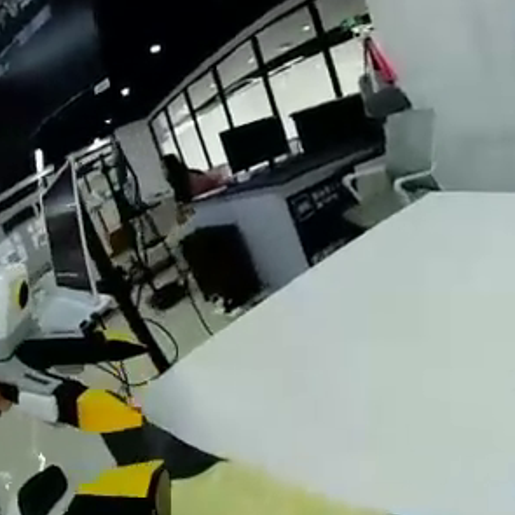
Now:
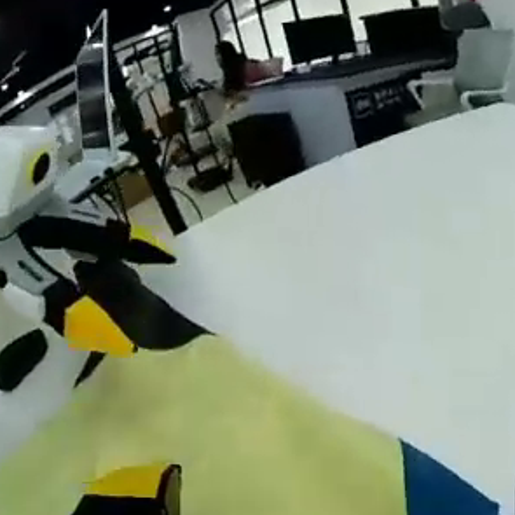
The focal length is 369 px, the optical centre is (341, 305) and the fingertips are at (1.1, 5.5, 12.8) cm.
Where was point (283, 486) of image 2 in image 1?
out of view
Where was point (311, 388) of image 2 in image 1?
[311, 486]
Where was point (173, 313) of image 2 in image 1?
[185, 446]
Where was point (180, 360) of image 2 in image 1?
[200, 485]
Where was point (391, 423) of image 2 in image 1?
[382, 505]
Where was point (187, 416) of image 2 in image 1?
out of view
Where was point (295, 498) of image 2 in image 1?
out of view
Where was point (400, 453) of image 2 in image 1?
out of view
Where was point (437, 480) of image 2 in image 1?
out of view
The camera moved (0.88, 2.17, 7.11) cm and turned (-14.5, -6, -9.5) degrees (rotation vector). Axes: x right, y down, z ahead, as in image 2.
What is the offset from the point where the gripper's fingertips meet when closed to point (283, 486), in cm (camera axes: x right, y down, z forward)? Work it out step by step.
In image 1: out of view, so can't triangulate
Depth ≈ 18.9 cm
Right of the camera ≈ -3.3 cm
Down from the camera ≈ 10.2 cm
From the fingertips = (right, down, depth) − fingertips = (-3.3, 10.2, 18.9) − (1.1, 5.5, 12.8) = (-4.4, 4.7, 6.1) cm
If I closed now, would that point be between the fingertips? no
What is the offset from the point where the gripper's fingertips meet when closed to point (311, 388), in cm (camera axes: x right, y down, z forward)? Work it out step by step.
In image 1: (311, 486)
Lens distortion: too large to triangulate
Depth ≈ 24.4 cm
Right of the camera = (x − centre x) × depth ÷ focal length = (311 − 341) × 24.4 ÷ 369 = -2.0 cm
Down from the camera = (y − centre y) × depth ÷ focal length = (388 − 305) × 24.4 ÷ 369 = 5.5 cm
From the fingertips = (right, down, depth) − fingertips = (-2.0, 5.5, 24.4) − (1.1, 5.5, 12.8) = (-3.1, 0.0, 11.6) cm
If I closed now, would that point be between the fingertips? no
